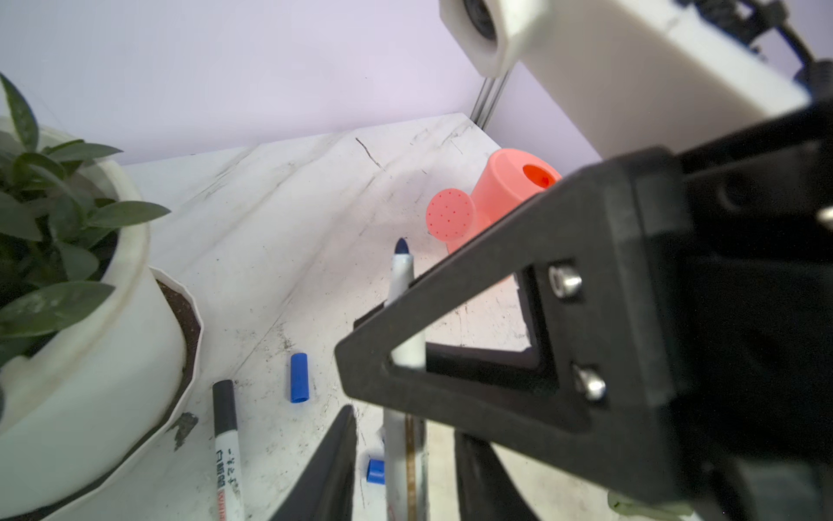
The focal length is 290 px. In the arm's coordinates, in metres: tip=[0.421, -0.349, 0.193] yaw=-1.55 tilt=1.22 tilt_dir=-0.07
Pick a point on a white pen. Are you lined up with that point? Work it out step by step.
White pen: pixel (406, 458)
Spot straight below the gripper: (406, 425)
Offset right in the picture ≈ 0.000 m
Offset up in the picture ≈ -0.008 m
Picture right, in the arm's axes = (cos(yaw), sin(yaw)) = (cos(-1.55), sin(-1.55)) = (0.021, -1.000)
Picture up, in the arm's axes = (-sin(yaw), cos(yaw)) = (1.000, 0.021)
Move = offset right · picture right + offset up · picture up = 0.000 · (0.021, -1.000) + (-0.008) · (1.000, 0.021) = (-0.008, 0.000) m
Target = tip + move = (0.421, -0.349) + (-0.008, 0.000) = (0.413, -0.349) m
Length of the move = √((-0.008)² + 0.000²) = 0.008 m
Lined up (within 0.02 m)? 0.008 < 0.02, so yes
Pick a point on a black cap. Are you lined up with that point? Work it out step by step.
Black cap: pixel (224, 387)
Spot straight below the gripper: (406, 425)
Offset right in the picture ≈ -0.102 m
Offset up in the picture ≈ 0.056 m
Picture right, in the arm's axes = (cos(yaw), sin(yaw)) = (cos(-1.55), sin(-1.55)) = (0.021, -1.000)
Picture up, in the arm's axes = (-sin(yaw), cos(yaw)) = (1.000, 0.021)
Move = offset right · picture right + offset up · picture up = -0.102 · (0.021, -1.000) + 0.056 · (1.000, 0.021) = (0.054, 0.103) m
Target = tip + move = (0.421, -0.349) + (0.054, 0.103) = (0.475, -0.246) m
Length of the move = √(0.054² + 0.103²) = 0.116 m
Lined up (within 0.02 m)? 0.116 ≥ 0.02, so no
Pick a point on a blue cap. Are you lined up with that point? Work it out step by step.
Blue cap: pixel (299, 378)
Spot straight below the gripper: (406, 425)
Offset right in the picture ≈ -0.051 m
Offset up in the picture ≈ 0.067 m
Picture right, in the arm's axes = (cos(yaw), sin(yaw)) = (cos(-1.55), sin(-1.55)) = (0.021, -1.000)
Picture up, in the arm's axes = (-sin(yaw), cos(yaw)) = (1.000, 0.021)
Move = offset right · picture right + offset up · picture up = -0.051 · (0.021, -1.000) + 0.067 · (1.000, 0.021) = (0.066, 0.052) m
Target = tip + move = (0.421, -0.349) + (0.066, 0.052) = (0.487, -0.297) m
Length of the move = √(0.066² + 0.052²) = 0.084 m
Lined up (within 0.02 m)? 0.084 ≥ 0.02, so no
